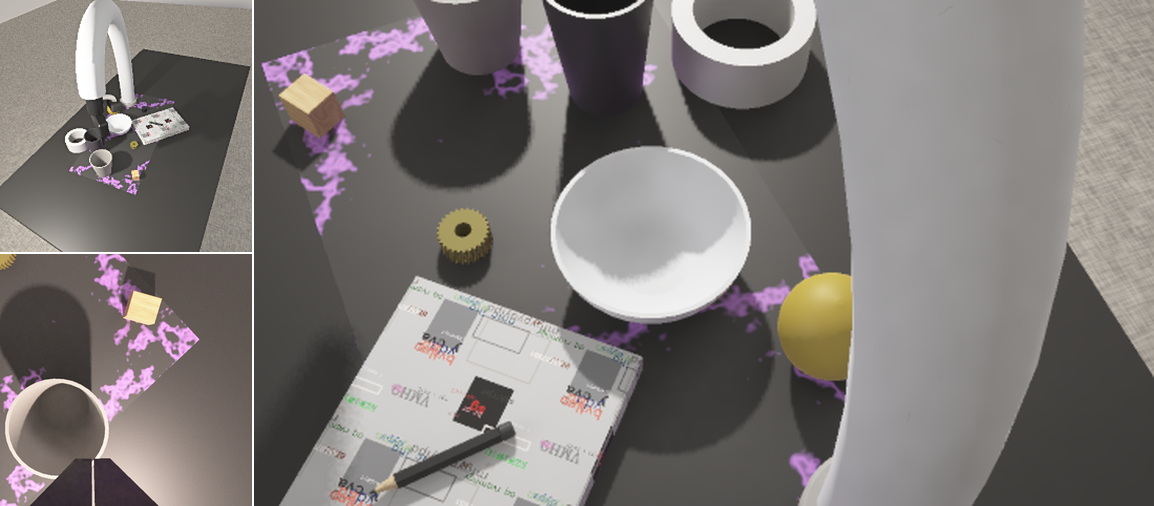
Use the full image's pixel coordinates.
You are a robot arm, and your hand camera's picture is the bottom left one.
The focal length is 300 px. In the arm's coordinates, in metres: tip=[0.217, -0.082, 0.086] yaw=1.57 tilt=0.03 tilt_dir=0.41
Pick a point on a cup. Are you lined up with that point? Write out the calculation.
Cup: pixel (55, 427)
Going straight down, the gripper lands at: (90, 398)
Error right in the image ≈ -0.039 m
Error up in the image ≈ -0.040 m
Image right, in the arm's axes = (cos(yaw), sin(yaw)) = (cos(1.57), sin(1.57)) = (0.001, 1.000)
Image up, in the arm's axes = (-sin(yaw), cos(yaw)) = (-1.000, 0.001)
Move = error right × image right + error up × image up = -0.039 × (0.001, 1.000) + (-0.040) × (-1.000, 0.001) = (0.040, -0.039) m
New position = tip + move = (0.217, -0.082) + (0.040, -0.039) = (0.257, -0.121) m
Length of the move = √(0.040² + (-0.039)²) = 0.056 m
Lined up (within 0.02 m)? 0.056 ≥ 0.02, so no
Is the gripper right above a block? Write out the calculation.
Block: pixel (142, 308)
Going straight down, the gripper lands at: (90, 398)
Error right in the image ≈ 0.053 m
Error up in the image ≈ 0.085 m
Image right, in the arm's axes = (cos(yaw), sin(yaw)) = (cos(1.57), sin(1.57)) = (0.001, 1.000)
Image up, in the arm's axes = (-sin(yaw), cos(yaw)) = (-1.000, 0.001)
Move = error right × image right + error up × image up = 0.053 × (0.001, 1.000) + 0.085 × (-1.000, 0.001) = (-0.085, 0.053) m
New position = tip + move = (0.217, -0.082) + (-0.085, 0.053) = (0.132, -0.029) m
Length of the move = √((-0.085)² + 0.053²) = 0.100 m
Lined up (within 0.02 m)? 0.100 ≥ 0.02, so no
